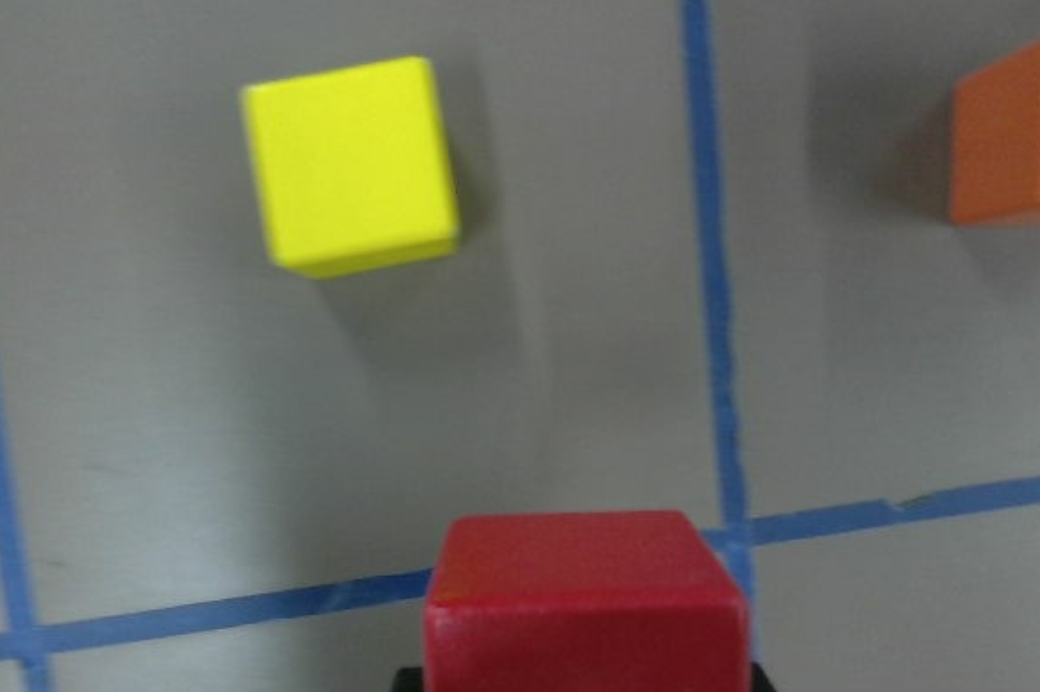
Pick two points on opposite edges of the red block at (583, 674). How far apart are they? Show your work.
Actual size ≈ 4.9 cm
Endpoints: (425, 674), (748, 674)
Size in pixels = 748 − 425 = 323 px
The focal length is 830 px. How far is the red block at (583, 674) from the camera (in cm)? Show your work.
Distance from the camera = focal length × actual size / size in pixels = 830 × 4.9 / 323 = 12.6 cm
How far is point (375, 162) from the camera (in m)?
0.220
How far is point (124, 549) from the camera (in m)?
0.268
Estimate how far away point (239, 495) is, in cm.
26.8
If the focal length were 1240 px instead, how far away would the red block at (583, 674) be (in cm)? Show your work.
Distance from the camera = focal length × actual size / size in pixels = 1240 × 4.9 / 323 = 18.8 cm
